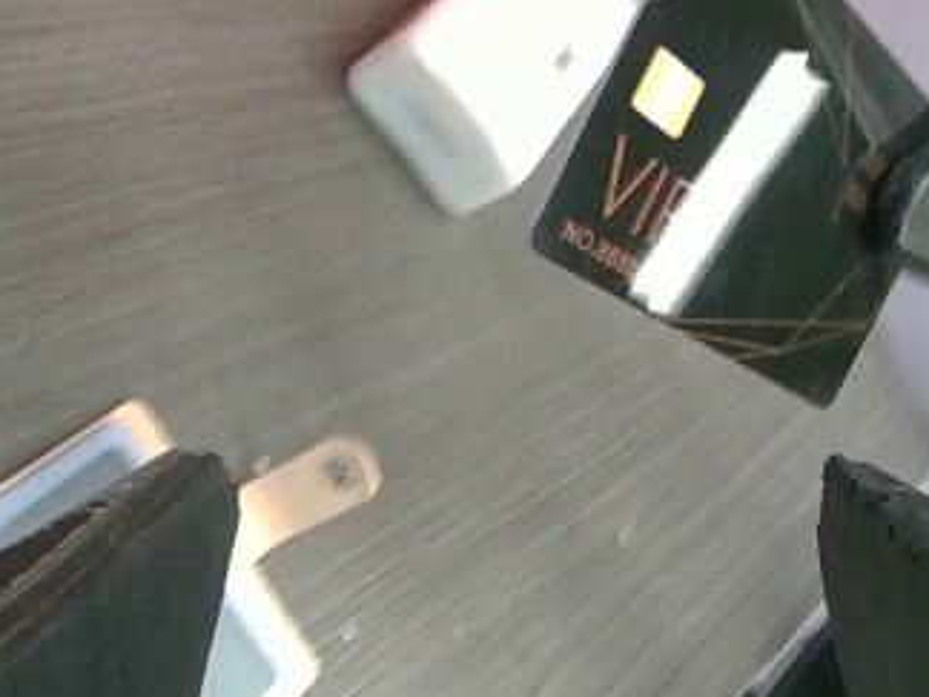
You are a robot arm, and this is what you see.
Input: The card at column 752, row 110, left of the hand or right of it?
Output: right
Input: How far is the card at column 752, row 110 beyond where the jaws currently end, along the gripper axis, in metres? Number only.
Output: 0.050
